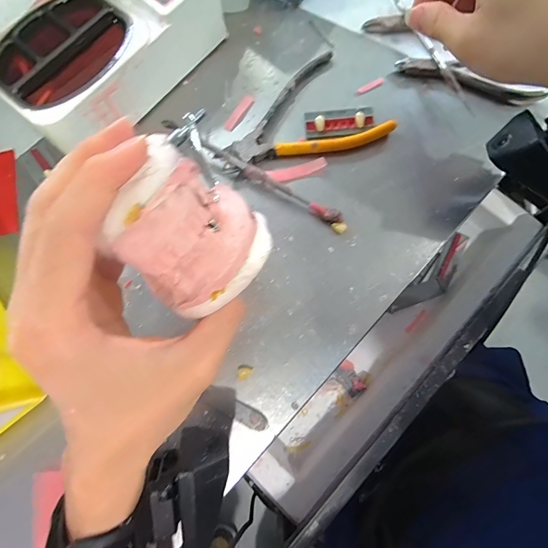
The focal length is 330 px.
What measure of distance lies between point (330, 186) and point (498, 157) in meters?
0.12

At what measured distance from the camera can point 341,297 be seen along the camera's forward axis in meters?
0.26

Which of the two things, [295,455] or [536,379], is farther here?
[536,379]

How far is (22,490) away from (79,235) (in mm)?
229

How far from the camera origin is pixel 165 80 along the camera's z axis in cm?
29.6

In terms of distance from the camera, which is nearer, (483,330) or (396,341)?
(483,330)

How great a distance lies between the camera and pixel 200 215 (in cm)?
14.5

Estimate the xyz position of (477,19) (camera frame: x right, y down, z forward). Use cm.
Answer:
(12.8, -15.9, 20.8)

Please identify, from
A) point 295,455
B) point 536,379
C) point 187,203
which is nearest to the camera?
point 187,203

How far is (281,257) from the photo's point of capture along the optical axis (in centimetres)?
26.8

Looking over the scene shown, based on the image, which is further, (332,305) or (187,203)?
(332,305)

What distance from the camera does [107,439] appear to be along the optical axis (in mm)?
148

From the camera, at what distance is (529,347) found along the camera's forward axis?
114.5 cm

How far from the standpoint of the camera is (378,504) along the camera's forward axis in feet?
1.39

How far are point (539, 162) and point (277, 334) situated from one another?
0.686 feet

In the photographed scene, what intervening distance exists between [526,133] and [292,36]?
0.23 m

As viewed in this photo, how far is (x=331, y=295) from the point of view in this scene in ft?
0.86

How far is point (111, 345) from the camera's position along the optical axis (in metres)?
0.13

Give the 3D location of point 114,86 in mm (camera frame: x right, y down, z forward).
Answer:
(-124, -146, 257)

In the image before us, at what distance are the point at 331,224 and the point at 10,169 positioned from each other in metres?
0.29

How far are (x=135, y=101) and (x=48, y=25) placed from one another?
0.275 feet

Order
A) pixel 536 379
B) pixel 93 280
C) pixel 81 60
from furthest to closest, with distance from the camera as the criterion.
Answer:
pixel 536 379 → pixel 81 60 → pixel 93 280

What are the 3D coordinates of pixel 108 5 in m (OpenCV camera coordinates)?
(-0.134, -0.217, 0.267)
